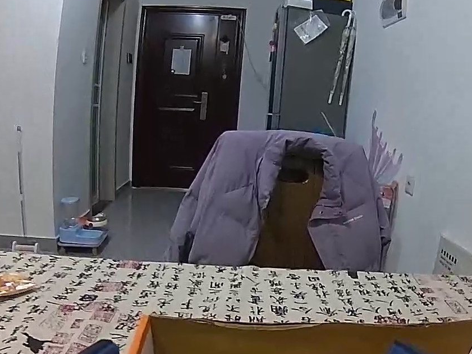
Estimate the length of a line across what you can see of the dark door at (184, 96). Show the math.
True size ≈ 114.4 cm
Edge pixels: (135, 94), (239, 100)
Size in pixels = √((239 − 135)² + (100 − 94)²) = 104 px
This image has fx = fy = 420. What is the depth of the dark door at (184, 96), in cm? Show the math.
Distance from the camera = focal length × true size ÷ size in pixels = 420 × 114.4 ÷ 104 = 462.0 cm
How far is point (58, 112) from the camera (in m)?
2.408
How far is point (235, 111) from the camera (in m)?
4.470
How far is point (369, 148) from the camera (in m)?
2.429
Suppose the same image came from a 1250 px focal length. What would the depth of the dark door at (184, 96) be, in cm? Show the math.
Distance from the camera = focal length × true size ÷ size in pixels = 1250 × 114.4 ÷ 104 = 1375.0 cm
